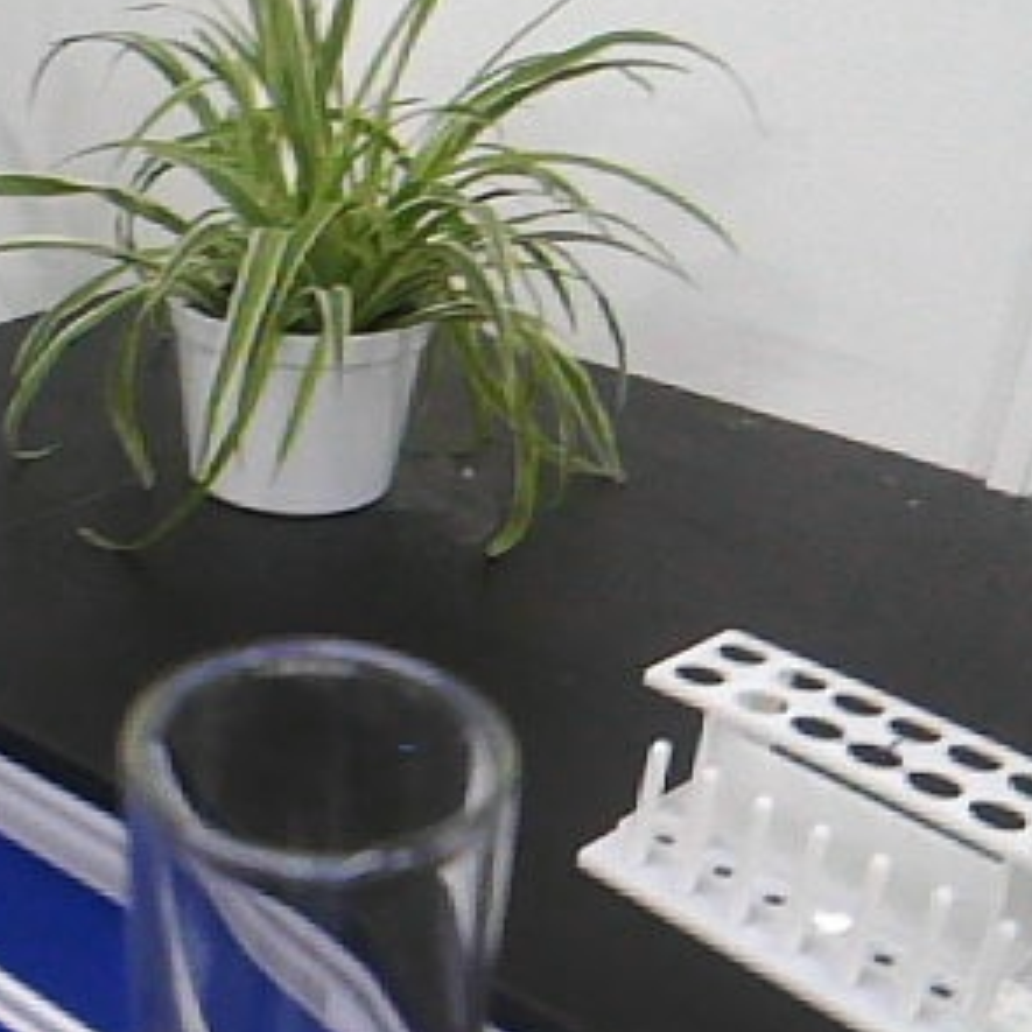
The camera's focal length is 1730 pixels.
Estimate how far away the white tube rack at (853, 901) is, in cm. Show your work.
Physical size ~ 13.7 cm
Endpoints: (808, 1001), (938, 718)
Size in the image = sqrt((938 - 808)**2 + (1001 - 718)**2) = 311 px
Depth = focal length * physical size / size in the image = 1730 * 13.7 / 311 = 76.2 cm
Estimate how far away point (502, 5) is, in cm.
135.6
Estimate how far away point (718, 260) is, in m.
1.321
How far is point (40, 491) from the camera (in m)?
1.142
